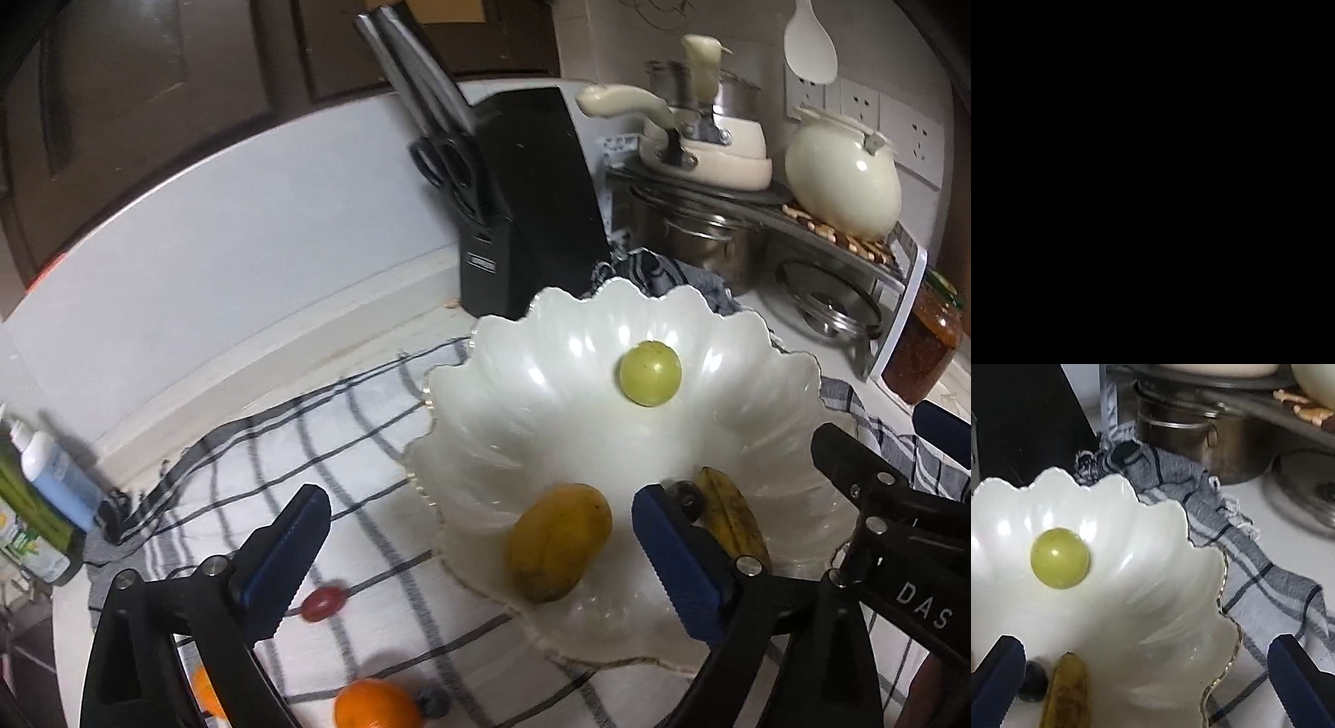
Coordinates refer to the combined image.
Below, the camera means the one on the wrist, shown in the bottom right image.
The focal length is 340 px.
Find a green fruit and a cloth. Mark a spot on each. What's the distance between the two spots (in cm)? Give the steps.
Green fruit: pixel (1060, 557), depth: about 25.9 cm
Cloth: pixel (1279, 595), depth: about 27.6 cm
Offset in the image plane: about 18.5 cm
Depth offset = 27.6 - 25.9 = 1.7 cm
Distance = sqrt(offset in the image plane^2 + depth offset^2) = sqrt(18.5^2 + 1.7^2) = 18.6 cm
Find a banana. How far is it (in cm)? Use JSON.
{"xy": [1064, 722], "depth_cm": 16.7}
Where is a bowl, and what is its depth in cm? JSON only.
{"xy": [1152, 539], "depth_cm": 27.3}
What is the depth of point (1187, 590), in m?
0.238
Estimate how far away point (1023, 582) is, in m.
0.286
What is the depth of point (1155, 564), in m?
0.268
